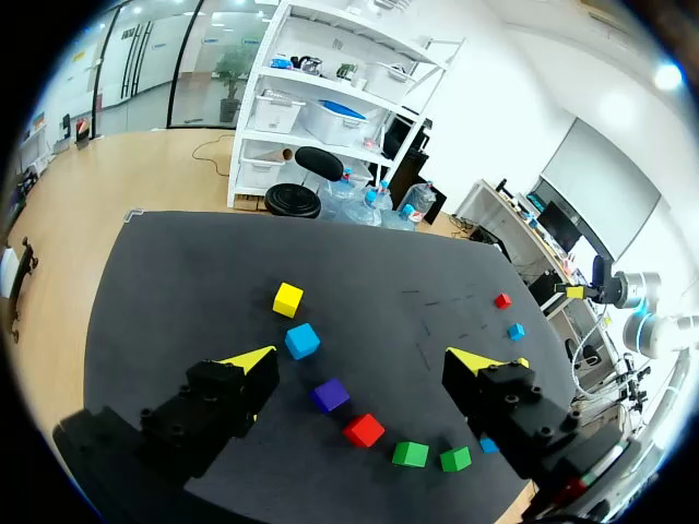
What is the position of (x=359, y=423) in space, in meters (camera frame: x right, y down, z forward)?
(0.000, 0.168, 0.207)

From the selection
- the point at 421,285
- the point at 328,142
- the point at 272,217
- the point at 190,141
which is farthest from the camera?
the point at 190,141

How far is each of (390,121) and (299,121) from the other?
0.792m

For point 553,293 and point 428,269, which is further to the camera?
point 553,293

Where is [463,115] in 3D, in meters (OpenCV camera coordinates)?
(1.036, -1.519, 1.759)

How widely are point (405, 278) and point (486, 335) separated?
22.8 cm

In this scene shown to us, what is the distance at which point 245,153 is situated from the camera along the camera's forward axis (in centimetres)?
126.0

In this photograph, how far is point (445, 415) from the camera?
274 mm

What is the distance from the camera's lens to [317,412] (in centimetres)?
22.2

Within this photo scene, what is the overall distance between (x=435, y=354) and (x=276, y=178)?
145.3 centimetres

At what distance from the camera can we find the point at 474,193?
8.178 feet

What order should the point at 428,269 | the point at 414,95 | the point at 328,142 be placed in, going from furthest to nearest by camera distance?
the point at 414,95 → the point at 328,142 → the point at 428,269

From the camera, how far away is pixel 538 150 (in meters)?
2.062

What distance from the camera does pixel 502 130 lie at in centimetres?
188.6

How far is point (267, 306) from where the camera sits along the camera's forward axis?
0.288m

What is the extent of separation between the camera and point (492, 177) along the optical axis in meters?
2.375

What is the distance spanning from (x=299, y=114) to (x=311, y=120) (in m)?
0.191

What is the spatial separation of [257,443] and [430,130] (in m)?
2.401

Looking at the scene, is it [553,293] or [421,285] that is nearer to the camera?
[421,285]

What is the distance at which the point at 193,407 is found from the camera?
0.047m

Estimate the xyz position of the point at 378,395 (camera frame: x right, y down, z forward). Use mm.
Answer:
(24, 167, 265)

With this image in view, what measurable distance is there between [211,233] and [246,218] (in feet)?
0.243

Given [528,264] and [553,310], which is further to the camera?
[528,264]
